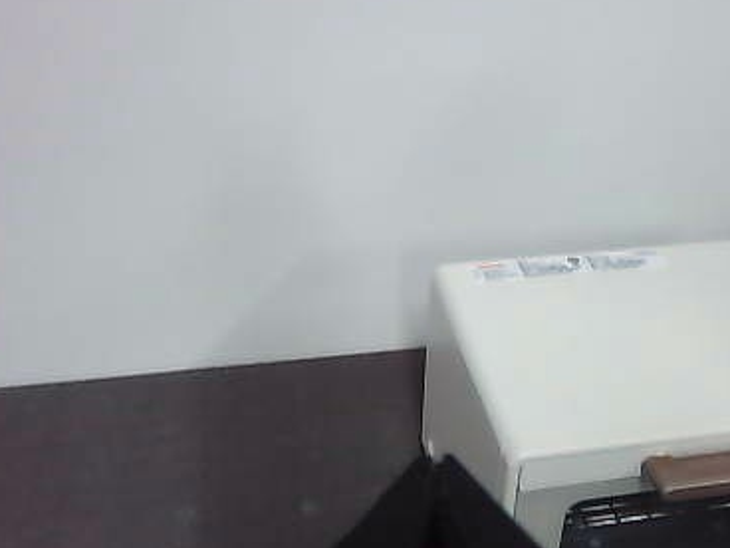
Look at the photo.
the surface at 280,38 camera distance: 742 millimetres.
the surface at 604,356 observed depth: 565 millimetres.
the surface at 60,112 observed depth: 752 millimetres.
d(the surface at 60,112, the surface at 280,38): 186 millimetres.
